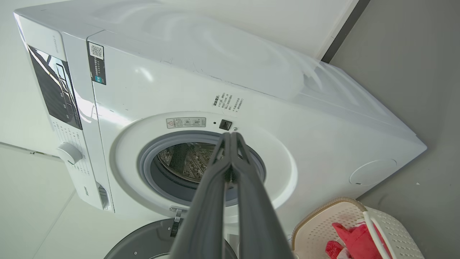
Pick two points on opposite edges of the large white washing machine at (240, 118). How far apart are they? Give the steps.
Actual span ≈ 84.9 cm
Opposite edges: (43, 101), (414, 134)
Span in the image = sqrt((414 - 43)^2 + (134 - 101)^2) = 372 px
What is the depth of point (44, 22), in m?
0.242
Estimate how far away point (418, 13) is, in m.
0.483
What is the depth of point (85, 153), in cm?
41.9
